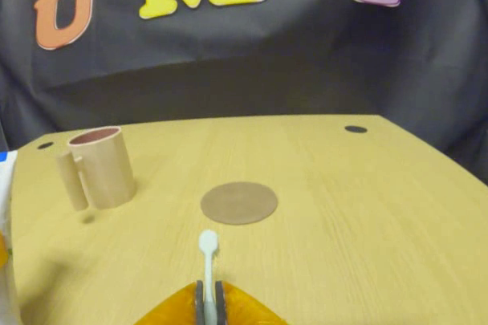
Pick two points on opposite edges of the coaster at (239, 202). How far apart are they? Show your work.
Actual size ≈ 9.7 cm
Edge pixels: (200, 203), (278, 203)
Apparent size = 278 - 200 = 78 px
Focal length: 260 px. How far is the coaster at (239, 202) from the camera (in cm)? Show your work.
Depth = focal length · actual size / apparent size = 260 · 9.7 / 78 = 32.3 cm
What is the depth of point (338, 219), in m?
0.260
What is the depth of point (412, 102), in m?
0.538
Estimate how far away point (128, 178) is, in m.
0.346
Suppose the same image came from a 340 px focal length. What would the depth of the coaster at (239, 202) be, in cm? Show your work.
Depth = focal length · actual size / apparent size = 340 · 9.7 / 78 = 42.3 cm
